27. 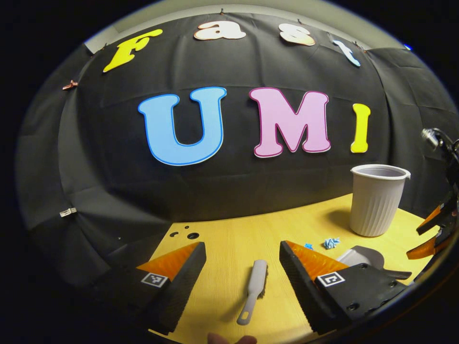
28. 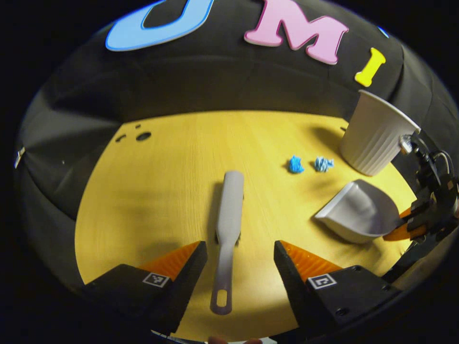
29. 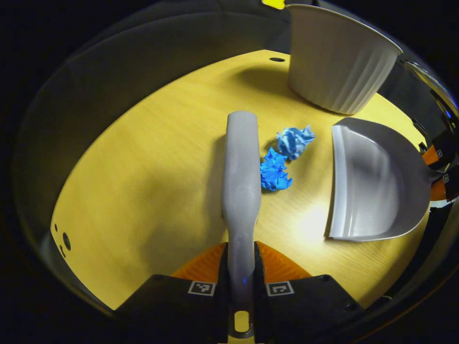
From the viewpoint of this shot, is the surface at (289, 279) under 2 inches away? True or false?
False.
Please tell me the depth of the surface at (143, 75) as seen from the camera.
9.1 inches.
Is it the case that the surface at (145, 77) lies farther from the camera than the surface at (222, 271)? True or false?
True.
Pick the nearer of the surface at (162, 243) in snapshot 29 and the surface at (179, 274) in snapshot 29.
The surface at (179, 274) in snapshot 29.
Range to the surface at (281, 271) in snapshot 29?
3.4 inches.
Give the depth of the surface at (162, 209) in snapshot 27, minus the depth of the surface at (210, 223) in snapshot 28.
16.5 inches.
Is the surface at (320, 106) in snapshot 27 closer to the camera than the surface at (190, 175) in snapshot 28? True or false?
False.
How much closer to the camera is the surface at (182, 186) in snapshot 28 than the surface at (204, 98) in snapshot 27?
10.7 inches.
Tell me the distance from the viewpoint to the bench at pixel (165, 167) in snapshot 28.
12.6 inches.
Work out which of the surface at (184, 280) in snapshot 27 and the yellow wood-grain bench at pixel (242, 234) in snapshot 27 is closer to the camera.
The surface at (184, 280) in snapshot 27.
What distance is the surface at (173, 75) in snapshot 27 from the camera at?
20.7 inches.
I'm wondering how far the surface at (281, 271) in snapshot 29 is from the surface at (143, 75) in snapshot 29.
16.6 inches.
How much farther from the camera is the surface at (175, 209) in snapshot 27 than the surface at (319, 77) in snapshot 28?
9.5 inches.
